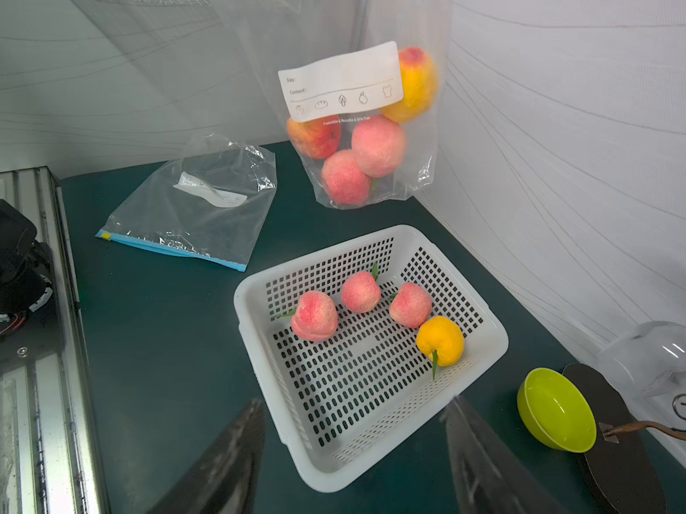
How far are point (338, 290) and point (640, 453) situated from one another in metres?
0.563

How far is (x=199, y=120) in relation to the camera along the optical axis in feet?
2.272

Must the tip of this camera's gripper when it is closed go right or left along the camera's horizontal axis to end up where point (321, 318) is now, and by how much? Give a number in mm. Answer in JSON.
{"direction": "left", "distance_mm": 35}

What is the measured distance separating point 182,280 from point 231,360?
0.172m

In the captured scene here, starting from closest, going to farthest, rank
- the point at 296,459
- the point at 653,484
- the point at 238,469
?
the point at 238,469
the point at 296,459
the point at 653,484

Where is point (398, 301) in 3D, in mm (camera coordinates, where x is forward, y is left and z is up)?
(500, -99, -71)

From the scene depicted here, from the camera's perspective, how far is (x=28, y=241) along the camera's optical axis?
36.1cm

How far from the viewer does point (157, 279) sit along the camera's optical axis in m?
0.513

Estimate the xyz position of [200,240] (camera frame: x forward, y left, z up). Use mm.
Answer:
(575, 278, 31)

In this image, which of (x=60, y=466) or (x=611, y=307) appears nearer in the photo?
(x=60, y=466)

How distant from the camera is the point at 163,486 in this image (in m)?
0.352

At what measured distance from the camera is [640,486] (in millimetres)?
436

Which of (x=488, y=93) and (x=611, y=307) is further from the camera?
(x=488, y=93)

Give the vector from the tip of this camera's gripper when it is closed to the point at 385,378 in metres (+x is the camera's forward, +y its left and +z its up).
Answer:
(0.380, -0.067, -0.136)

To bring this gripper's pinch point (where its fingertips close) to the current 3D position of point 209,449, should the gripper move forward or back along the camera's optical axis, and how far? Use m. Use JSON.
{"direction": "back", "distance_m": 0.018}

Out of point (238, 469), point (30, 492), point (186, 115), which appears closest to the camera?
point (238, 469)

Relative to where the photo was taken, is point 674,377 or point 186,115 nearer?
point 674,377

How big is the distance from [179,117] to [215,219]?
0.251m

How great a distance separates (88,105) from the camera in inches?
22.43

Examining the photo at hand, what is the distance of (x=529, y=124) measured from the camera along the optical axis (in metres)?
0.552

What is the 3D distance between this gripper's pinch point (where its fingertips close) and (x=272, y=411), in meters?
0.264

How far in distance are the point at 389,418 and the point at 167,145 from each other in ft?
2.363

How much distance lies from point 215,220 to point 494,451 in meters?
0.634

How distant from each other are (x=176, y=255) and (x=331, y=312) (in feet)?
1.042

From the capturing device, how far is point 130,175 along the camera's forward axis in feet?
2.144

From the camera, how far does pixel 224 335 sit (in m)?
0.475

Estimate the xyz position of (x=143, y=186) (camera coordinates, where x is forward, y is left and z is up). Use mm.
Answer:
(611, 414, 137)
